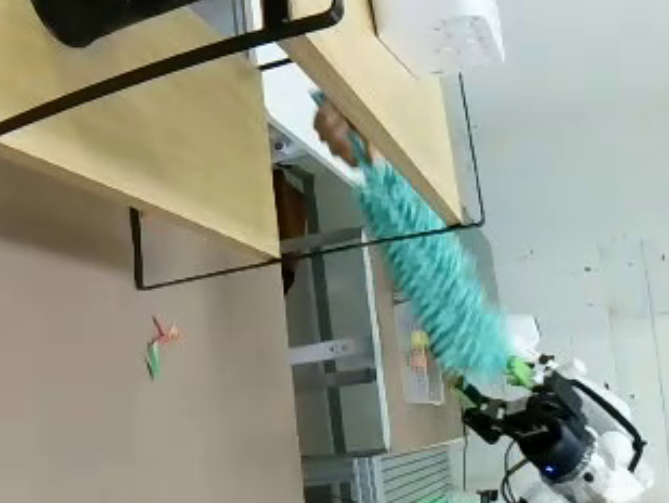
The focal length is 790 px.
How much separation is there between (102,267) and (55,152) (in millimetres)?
317

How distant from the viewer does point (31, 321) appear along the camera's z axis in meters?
0.630

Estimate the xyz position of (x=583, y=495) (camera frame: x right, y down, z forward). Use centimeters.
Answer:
(31.4, 29.6, 91.2)

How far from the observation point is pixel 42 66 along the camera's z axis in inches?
17.61

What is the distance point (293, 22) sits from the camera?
12.94 inches

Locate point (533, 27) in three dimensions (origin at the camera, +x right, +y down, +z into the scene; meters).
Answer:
(0.750, -0.863, 2.848)

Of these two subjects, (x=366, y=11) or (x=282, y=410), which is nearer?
(x=366, y=11)

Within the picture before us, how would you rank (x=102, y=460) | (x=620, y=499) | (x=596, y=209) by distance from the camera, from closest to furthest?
(x=102, y=460), (x=620, y=499), (x=596, y=209)

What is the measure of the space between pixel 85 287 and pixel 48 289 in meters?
0.055

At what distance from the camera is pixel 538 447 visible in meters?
0.899

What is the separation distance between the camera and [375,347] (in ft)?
6.611

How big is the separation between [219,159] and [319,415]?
9.967 ft

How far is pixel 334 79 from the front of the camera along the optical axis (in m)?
0.391

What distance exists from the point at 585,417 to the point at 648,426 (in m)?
2.867

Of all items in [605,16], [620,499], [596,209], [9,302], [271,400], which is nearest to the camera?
[9,302]

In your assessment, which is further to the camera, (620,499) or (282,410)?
(282,410)

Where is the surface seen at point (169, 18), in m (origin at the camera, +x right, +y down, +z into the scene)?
(-0.135, -0.198, 0.633)

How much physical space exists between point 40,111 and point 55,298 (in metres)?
0.334

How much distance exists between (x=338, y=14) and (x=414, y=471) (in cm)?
218.2

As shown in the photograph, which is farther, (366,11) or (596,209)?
(596,209)

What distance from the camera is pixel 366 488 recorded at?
2007 mm

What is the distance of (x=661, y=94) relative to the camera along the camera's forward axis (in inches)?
136.35

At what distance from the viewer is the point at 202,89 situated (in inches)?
25.97
